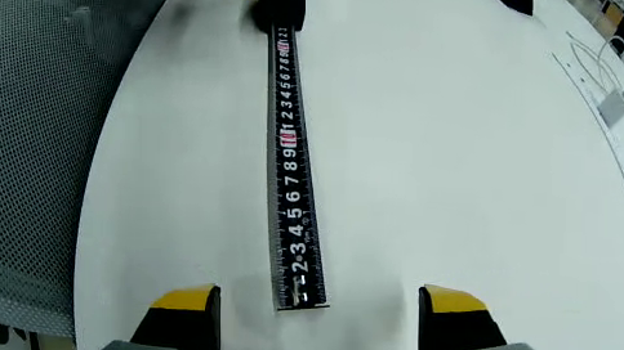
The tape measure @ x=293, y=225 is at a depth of 14 centimeters.
